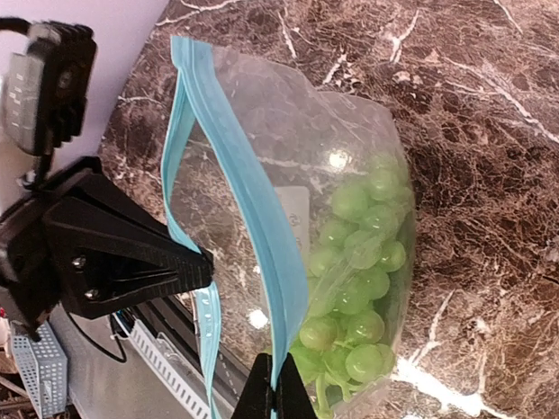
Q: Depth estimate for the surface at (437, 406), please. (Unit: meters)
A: The surface at (437, 406) sits about 0.20 meters away.
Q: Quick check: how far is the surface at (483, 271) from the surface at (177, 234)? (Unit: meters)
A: Best guess: 0.22 meters.
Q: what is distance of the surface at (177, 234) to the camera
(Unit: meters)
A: 0.13 meters or so.
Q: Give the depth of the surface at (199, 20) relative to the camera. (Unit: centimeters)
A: Estimated at 42 centimeters.
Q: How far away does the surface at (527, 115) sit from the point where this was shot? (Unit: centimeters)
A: Close to 19 centimeters.
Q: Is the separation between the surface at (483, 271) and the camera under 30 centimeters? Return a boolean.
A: true
